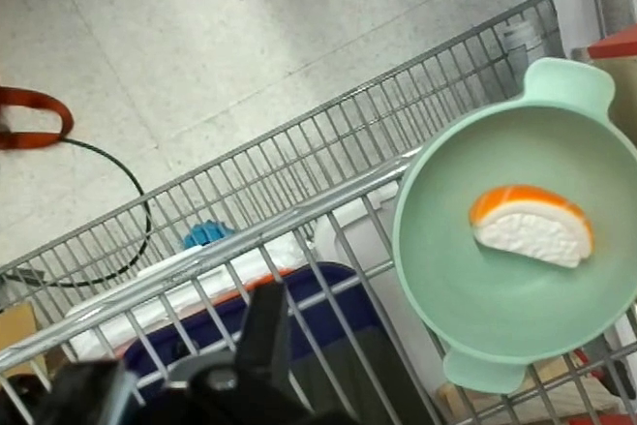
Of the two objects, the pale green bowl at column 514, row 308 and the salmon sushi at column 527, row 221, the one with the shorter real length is the salmon sushi.
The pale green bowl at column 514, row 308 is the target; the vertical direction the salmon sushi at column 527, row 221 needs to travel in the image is down.
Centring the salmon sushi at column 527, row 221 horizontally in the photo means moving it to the left.
